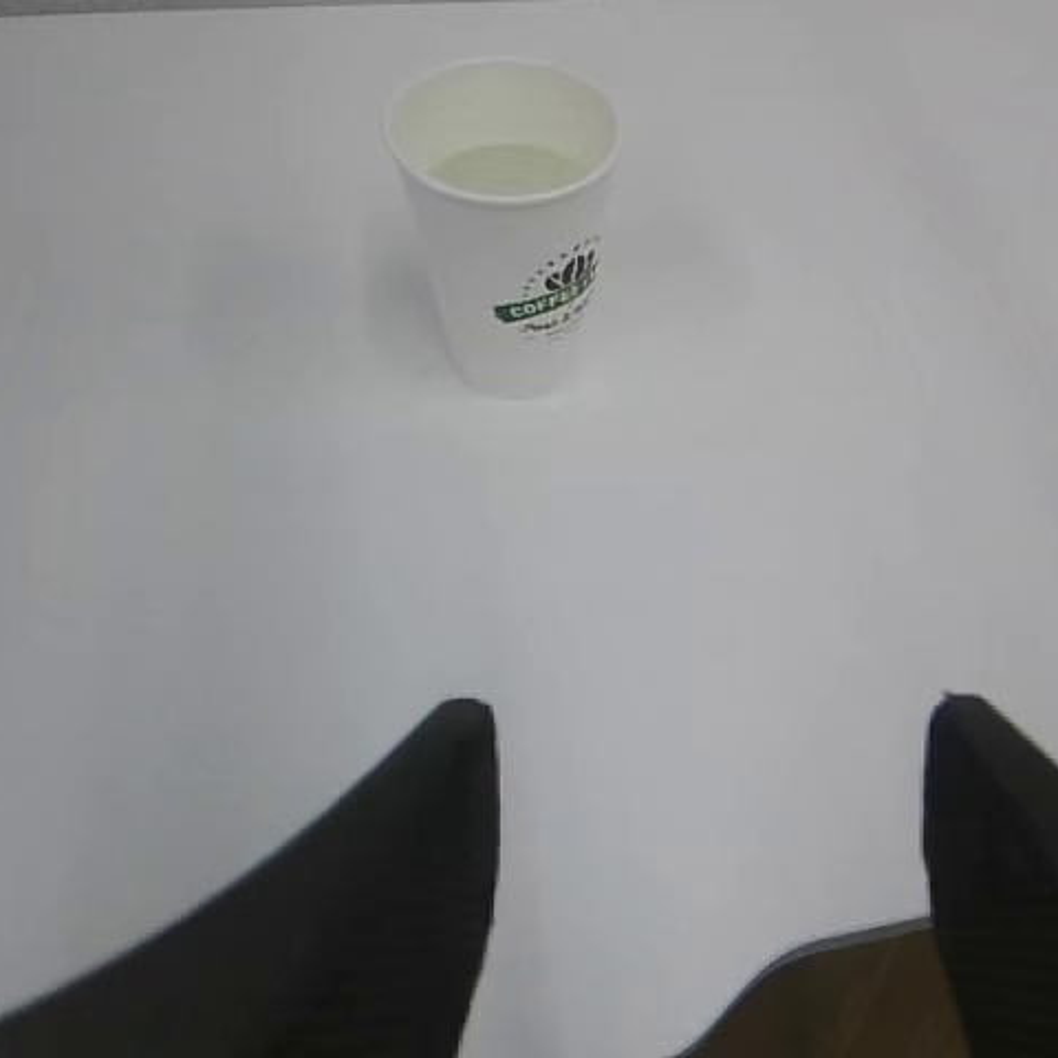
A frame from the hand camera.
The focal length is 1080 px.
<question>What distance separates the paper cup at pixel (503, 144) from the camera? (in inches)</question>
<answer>The paper cup at pixel (503, 144) appears at a camera distance of 17.6 inches.</answer>
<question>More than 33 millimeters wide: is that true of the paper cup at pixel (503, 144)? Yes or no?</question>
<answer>yes</answer>
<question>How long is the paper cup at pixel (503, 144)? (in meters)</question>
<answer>The real-world length of the paper cup at pixel (503, 144) comes to approximately 0.129 meters.</answer>
